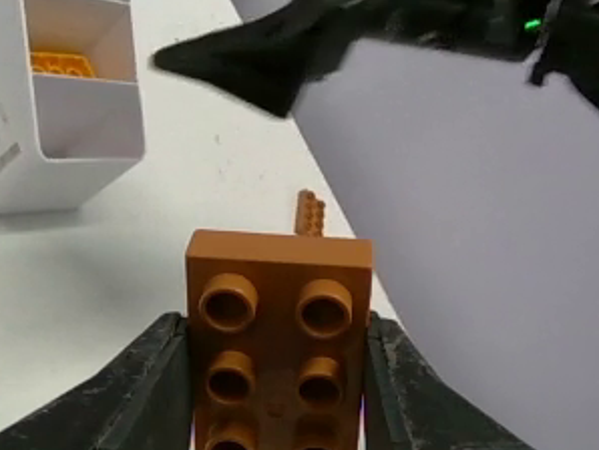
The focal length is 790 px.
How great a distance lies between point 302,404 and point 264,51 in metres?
0.287

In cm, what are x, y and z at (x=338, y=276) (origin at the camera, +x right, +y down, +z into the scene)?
(0.7, 0.9, 13.2)

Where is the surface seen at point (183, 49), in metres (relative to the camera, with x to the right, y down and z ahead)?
(-0.059, -0.090, 0.408)

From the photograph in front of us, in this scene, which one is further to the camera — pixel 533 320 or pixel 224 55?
pixel 533 320

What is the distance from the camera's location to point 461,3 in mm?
412

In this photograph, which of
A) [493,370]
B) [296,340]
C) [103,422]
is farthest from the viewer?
[493,370]

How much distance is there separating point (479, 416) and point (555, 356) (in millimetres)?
798

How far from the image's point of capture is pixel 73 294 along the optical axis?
53.1cm

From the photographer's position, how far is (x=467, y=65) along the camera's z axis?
0.868m

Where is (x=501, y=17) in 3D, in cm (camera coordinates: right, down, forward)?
(10.7, -11.0, 42.0)

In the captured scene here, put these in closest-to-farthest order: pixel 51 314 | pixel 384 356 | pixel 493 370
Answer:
pixel 384 356, pixel 51 314, pixel 493 370

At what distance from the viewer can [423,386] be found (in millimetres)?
104

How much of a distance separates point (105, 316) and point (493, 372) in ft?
1.624

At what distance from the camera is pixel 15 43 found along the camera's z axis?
0.467 m

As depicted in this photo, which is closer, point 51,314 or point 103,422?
point 103,422

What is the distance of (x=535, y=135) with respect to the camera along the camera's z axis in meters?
0.836

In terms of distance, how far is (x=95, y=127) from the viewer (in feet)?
1.856

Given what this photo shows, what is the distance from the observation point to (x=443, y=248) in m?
0.897

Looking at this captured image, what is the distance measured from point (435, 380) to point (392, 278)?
0.830m

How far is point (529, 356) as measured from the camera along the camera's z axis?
855mm

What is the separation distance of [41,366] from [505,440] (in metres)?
0.442

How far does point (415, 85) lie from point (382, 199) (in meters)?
0.137

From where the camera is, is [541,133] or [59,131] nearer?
[59,131]
